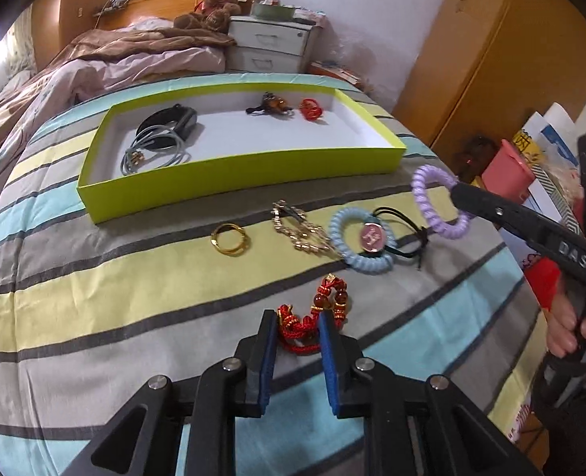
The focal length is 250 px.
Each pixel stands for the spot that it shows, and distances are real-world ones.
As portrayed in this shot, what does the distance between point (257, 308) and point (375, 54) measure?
65.43 inches

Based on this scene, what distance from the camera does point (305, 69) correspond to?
43.51 inches

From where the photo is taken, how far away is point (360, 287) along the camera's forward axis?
15.0cm

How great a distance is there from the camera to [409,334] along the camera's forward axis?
5.27 inches

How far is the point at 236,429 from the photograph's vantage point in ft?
0.290

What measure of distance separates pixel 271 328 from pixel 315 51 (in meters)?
1.601

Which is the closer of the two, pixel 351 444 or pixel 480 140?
pixel 351 444

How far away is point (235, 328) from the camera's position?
0.120m

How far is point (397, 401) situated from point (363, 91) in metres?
1.590

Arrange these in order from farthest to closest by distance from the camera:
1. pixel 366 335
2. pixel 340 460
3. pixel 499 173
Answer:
pixel 499 173 > pixel 366 335 > pixel 340 460

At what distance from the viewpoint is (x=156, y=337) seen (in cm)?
10.6

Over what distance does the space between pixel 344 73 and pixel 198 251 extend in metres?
1.493

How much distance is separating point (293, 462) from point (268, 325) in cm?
7.3

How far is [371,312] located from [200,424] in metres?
0.119

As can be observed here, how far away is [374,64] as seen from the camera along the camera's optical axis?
1.214 metres

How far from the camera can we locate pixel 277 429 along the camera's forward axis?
9.2 cm

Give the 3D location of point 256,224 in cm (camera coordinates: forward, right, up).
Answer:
(16.3, -2.4, 0.9)

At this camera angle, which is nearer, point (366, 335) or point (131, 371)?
point (131, 371)

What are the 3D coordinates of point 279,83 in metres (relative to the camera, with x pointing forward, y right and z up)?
(0.259, -0.017, 0.190)

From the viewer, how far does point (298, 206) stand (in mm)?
181

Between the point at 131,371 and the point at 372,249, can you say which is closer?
the point at 131,371

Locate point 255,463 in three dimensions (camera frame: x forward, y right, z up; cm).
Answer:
(7.8, -1.9, -10.5)

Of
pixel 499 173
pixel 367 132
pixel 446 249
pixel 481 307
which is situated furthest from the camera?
pixel 499 173
